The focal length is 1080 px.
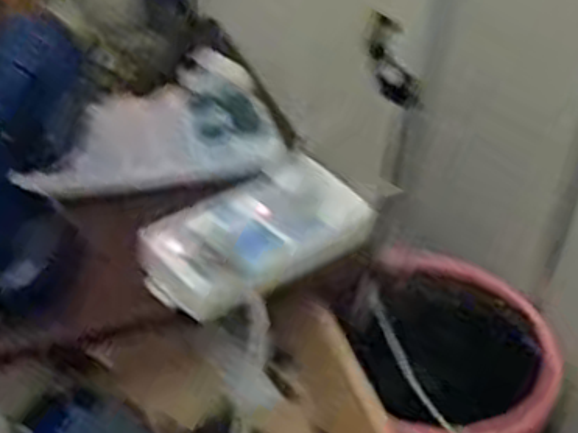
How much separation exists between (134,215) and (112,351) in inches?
4.52

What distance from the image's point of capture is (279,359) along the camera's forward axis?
3.161ft

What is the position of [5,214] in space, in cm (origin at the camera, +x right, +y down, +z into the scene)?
(-20.5, -0.2, 77.8)

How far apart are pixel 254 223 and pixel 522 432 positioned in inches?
15.91

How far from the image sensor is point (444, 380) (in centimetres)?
108.1

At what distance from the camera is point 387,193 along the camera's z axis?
112.1cm

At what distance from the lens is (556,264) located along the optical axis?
1131 millimetres

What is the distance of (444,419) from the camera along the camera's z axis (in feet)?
3.55

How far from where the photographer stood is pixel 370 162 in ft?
3.62

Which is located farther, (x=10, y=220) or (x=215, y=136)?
(x=215, y=136)

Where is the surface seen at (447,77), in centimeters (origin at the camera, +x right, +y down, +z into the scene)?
(18.3, -16.0, 124.0)

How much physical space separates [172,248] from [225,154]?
16.4 centimetres

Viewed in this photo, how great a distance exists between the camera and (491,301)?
1.08 meters

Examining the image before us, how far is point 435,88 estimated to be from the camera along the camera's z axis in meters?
1.26

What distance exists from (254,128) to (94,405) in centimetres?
28.2

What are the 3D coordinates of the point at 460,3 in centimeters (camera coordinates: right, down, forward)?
(18.8, -23.3, 117.7)

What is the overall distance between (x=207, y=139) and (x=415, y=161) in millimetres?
385

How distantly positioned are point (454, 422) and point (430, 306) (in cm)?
11.5

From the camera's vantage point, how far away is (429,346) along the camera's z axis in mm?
1080
